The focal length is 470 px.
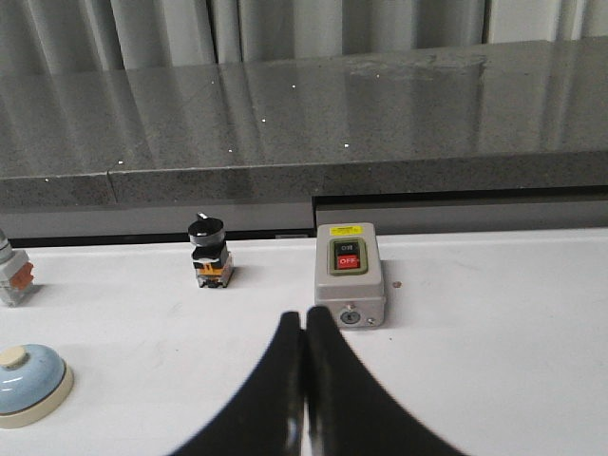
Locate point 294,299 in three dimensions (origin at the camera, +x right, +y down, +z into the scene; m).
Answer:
(-0.007, 0.079, 0.448)

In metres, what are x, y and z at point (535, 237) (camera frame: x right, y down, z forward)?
(0.251, 0.022, 0.506)

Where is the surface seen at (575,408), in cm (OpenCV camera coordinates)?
(18.7, 13.1, 32.2)

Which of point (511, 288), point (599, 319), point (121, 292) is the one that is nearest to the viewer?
point (599, 319)

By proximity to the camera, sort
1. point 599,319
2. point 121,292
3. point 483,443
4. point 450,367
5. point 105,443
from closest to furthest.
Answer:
point 483,443, point 105,443, point 450,367, point 599,319, point 121,292

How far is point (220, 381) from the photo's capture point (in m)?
0.37

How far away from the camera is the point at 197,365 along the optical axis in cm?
38.6

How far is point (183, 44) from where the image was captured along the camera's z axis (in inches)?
41.72

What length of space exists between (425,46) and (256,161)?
0.72m

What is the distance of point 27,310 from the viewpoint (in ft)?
1.53

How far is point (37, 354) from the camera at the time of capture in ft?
1.19

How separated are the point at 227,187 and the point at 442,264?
241 millimetres

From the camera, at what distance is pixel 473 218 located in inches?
20.68

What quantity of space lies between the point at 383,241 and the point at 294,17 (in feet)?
2.40

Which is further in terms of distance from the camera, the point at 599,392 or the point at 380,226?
the point at 380,226

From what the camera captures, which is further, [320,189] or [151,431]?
[320,189]

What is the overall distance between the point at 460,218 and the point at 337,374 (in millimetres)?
477

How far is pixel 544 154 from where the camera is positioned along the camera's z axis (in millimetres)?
464

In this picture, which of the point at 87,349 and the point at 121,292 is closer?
the point at 87,349

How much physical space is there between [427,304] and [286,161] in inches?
8.06

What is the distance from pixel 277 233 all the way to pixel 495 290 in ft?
0.80

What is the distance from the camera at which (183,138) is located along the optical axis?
0.60 meters

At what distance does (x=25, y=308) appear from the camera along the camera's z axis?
471mm
